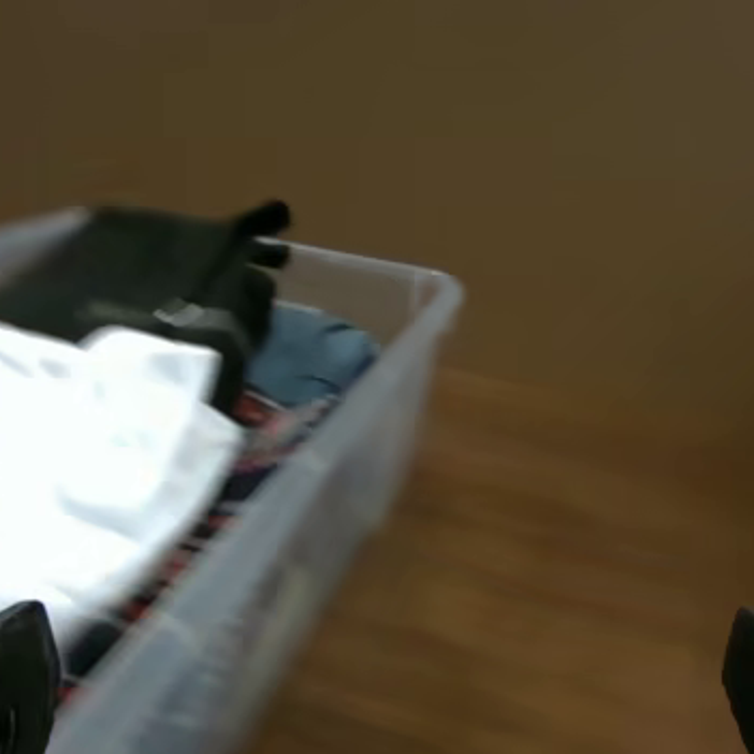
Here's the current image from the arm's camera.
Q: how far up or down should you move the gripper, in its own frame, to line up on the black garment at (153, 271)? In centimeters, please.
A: Down by 2.5 centimetres
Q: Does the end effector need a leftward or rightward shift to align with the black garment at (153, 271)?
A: Left
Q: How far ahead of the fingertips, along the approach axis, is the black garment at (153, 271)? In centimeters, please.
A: About 27.8 centimetres
